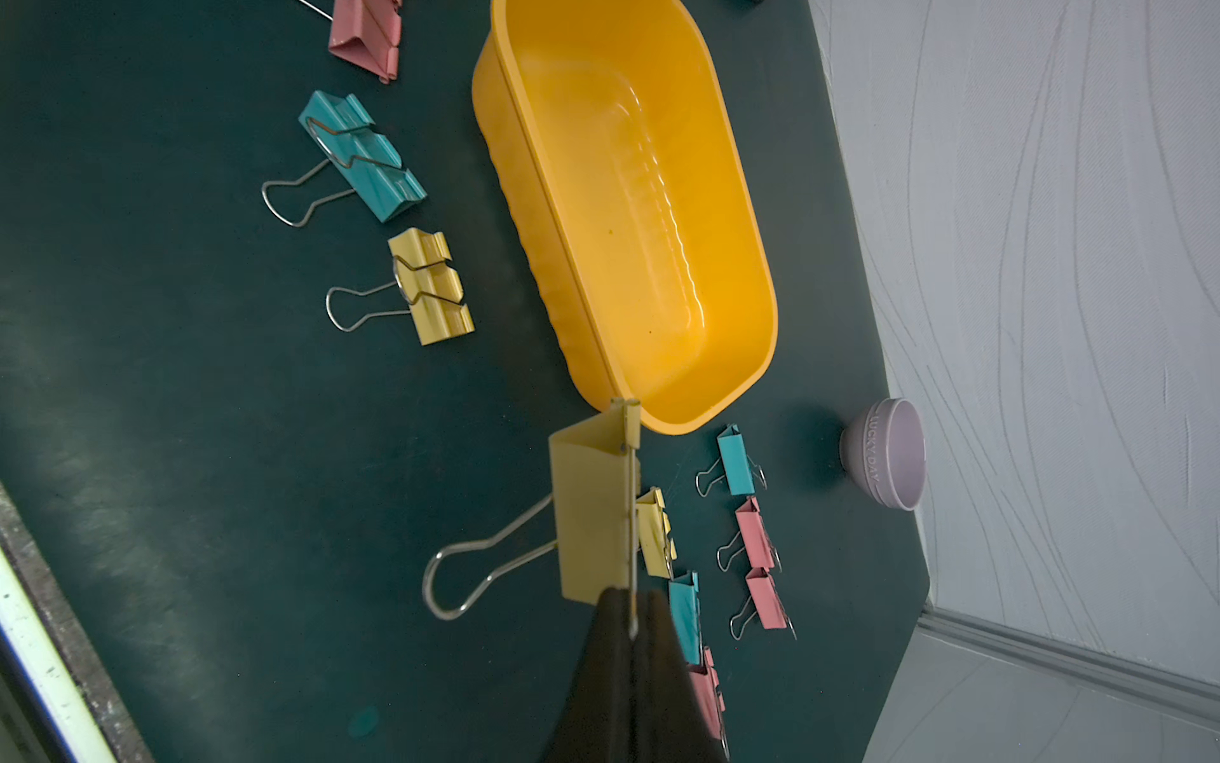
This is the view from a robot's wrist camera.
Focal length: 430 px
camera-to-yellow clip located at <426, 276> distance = 213 mm
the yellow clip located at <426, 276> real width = 29 mm
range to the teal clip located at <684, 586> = 317 mm
